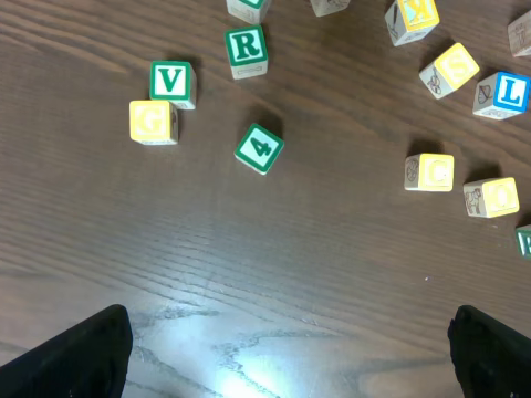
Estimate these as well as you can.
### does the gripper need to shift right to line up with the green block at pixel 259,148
No

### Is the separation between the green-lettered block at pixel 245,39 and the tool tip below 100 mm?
No

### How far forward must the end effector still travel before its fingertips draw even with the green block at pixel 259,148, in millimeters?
200

